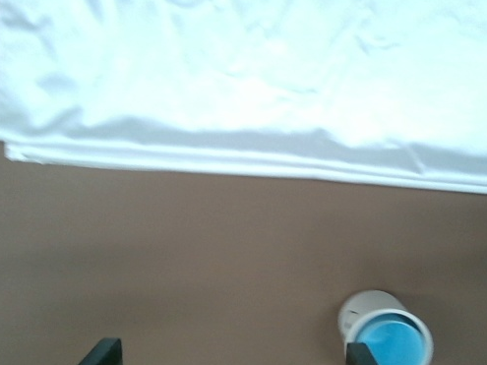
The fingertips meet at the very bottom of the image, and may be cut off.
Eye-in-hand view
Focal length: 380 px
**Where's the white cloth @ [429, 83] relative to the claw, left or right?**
right

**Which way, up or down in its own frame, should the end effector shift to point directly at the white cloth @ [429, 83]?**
up

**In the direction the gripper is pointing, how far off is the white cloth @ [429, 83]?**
0.319 meters

